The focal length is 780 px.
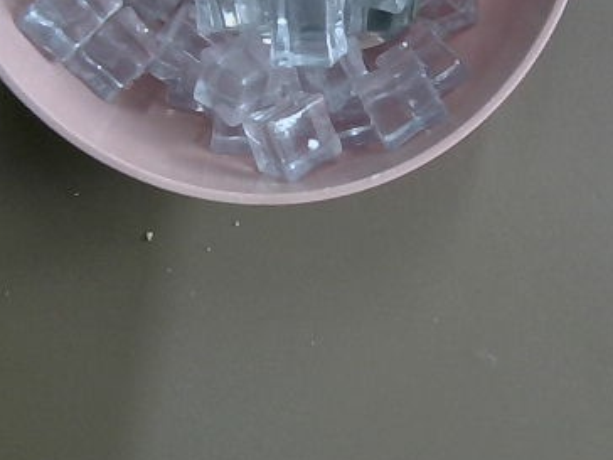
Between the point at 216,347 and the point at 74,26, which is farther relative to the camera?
the point at 216,347

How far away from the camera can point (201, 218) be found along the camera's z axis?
0.34 m

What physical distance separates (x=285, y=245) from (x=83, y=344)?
96 millimetres

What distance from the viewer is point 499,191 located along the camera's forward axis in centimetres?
33.3

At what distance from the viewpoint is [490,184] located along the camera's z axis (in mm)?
333

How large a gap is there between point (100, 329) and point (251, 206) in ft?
0.27

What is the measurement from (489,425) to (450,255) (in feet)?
0.26

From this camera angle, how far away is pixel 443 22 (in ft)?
0.93

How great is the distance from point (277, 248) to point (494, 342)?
0.341ft

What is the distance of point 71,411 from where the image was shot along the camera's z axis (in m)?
0.34

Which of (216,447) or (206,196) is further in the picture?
(216,447)

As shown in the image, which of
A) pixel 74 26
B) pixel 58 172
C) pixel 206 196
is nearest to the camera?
pixel 206 196

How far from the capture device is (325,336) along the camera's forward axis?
13.44 inches

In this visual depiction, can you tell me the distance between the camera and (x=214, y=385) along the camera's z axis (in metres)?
0.34

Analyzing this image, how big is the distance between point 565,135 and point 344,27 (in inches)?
5.26

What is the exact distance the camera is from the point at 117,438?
34.7 centimetres

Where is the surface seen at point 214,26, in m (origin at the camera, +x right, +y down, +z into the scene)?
(-0.029, -0.065, 0.248)

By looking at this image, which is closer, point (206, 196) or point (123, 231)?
point (206, 196)

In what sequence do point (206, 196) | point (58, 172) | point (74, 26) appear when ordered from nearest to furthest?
point (206, 196), point (74, 26), point (58, 172)

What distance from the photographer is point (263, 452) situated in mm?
348

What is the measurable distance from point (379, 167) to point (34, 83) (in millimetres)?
110

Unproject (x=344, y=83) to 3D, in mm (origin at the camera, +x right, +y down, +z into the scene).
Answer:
(13, -49, 259)

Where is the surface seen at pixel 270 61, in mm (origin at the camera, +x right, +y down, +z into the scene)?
(-12, -54, 249)
